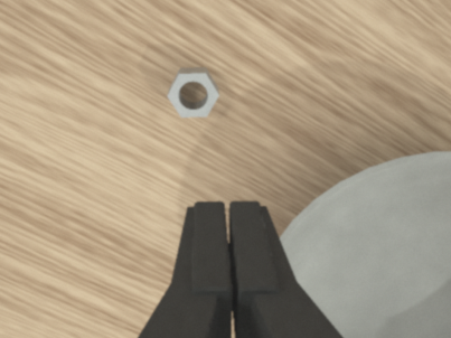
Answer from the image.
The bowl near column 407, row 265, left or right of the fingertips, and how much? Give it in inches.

4.0 in to the right

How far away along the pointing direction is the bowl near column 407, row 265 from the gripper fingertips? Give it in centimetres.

11.2 cm

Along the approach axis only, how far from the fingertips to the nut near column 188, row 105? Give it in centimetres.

10.8 cm

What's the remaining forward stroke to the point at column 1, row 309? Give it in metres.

0.120 m

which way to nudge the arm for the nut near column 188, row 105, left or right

left

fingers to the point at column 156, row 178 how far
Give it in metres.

0.127 m

